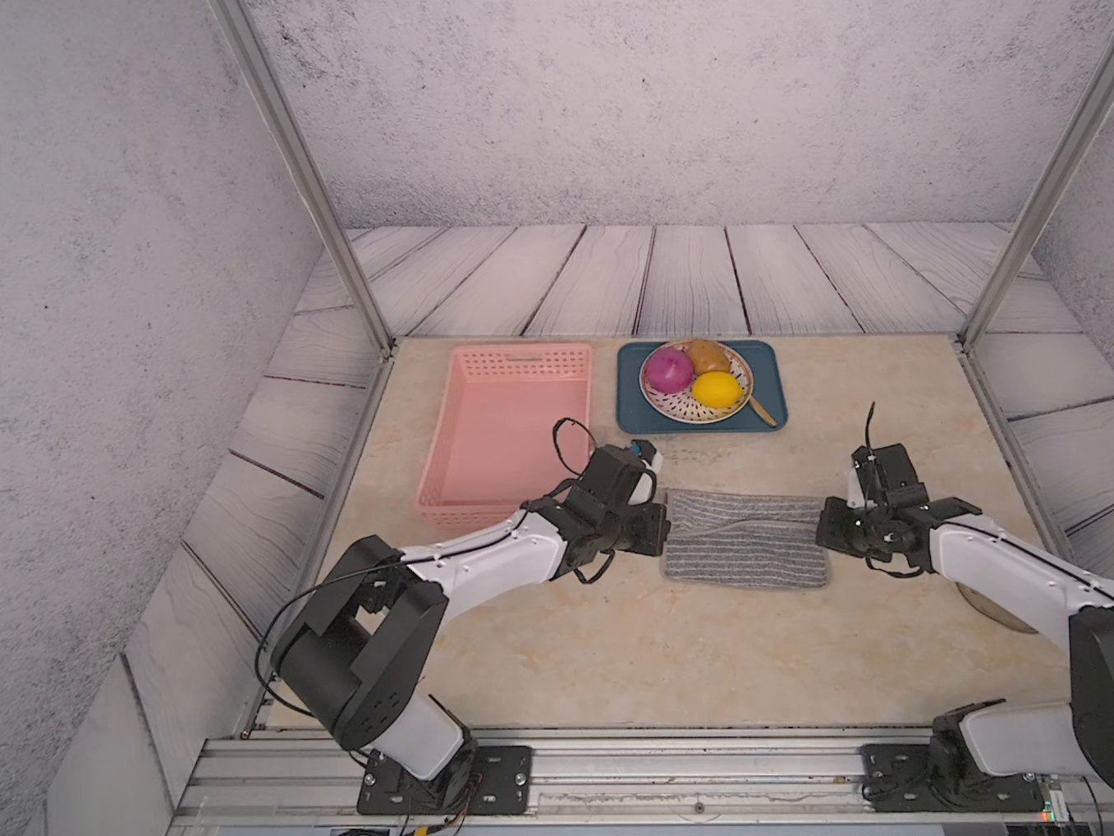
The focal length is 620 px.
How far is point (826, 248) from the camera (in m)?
1.113
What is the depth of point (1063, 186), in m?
0.988
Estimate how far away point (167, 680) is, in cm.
70.9
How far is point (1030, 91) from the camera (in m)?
0.910
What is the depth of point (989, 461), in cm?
105.9
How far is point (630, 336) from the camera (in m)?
1.265
